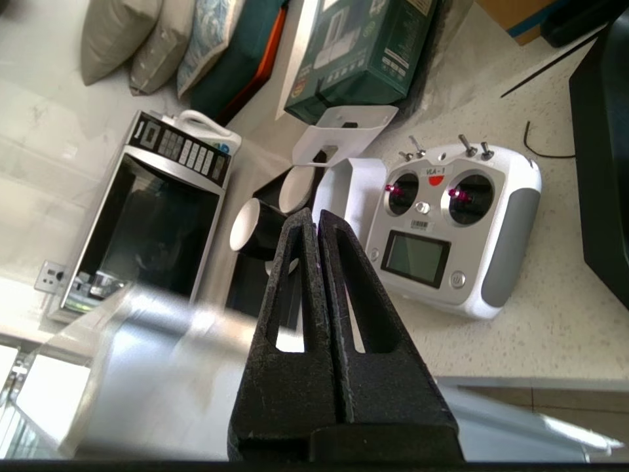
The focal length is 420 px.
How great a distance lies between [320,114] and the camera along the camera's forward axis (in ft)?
2.532

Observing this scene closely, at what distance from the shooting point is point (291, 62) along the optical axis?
1.205 metres

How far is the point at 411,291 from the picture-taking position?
1.418 ft

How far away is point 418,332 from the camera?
0.452 metres

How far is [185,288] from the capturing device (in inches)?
41.65

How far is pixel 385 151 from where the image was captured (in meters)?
0.632
